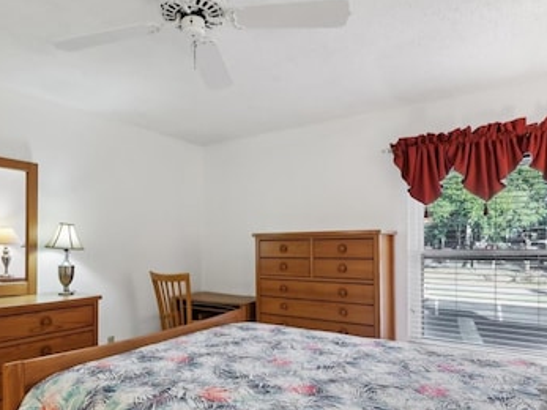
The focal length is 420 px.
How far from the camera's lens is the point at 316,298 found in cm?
322

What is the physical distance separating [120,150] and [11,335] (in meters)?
1.88

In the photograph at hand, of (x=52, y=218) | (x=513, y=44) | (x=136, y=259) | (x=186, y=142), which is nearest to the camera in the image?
(x=513, y=44)

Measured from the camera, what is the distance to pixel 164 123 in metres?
3.77

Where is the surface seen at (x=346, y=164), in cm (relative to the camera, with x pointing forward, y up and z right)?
(377, 33, 59)

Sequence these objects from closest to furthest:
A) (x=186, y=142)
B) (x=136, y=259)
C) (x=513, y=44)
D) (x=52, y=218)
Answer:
(x=513, y=44) → (x=52, y=218) → (x=136, y=259) → (x=186, y=142)

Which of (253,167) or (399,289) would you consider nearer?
(399,289)

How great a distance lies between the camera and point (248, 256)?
420cm

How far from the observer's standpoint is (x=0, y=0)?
6.08ft

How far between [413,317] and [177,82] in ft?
8.24

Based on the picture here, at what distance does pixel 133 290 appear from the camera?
3.66 metres

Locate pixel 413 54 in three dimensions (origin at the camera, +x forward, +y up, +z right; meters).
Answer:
(2.62, 0.84, 0.77)

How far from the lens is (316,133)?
3941mm

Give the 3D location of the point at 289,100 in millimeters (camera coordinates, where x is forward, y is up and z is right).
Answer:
(3301, 770, 94)

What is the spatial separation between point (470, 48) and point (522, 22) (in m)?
0.29

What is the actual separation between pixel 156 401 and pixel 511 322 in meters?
2.86

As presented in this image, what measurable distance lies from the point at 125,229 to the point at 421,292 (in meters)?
2.54

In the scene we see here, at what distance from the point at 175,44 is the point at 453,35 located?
1445 millimetres

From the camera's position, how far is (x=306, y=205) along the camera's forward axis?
393 cm

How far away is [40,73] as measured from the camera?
2628 millimetres

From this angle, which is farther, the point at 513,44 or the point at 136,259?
the point at 136,259

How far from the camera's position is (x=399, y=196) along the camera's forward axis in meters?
3.54
